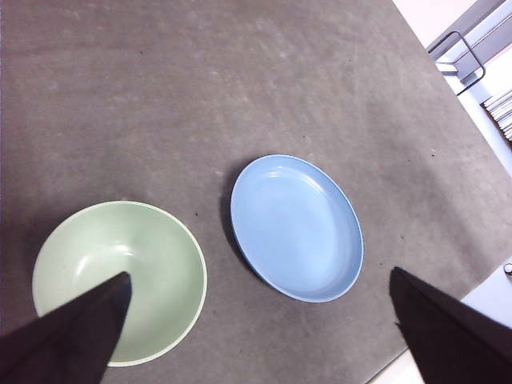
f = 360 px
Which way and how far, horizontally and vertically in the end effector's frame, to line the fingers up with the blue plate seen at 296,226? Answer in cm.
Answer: Go 4.4 centimeters right and 14.0 centimeters down.
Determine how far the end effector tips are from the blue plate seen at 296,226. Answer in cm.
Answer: Around 36.1 centimeters, I'd say.
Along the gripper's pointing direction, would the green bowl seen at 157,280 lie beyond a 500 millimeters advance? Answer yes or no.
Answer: no
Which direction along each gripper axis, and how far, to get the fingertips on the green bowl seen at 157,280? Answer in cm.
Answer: Move 10.5 centimeters left, 13.8 centimeters down and 20.4 centimeters forward.
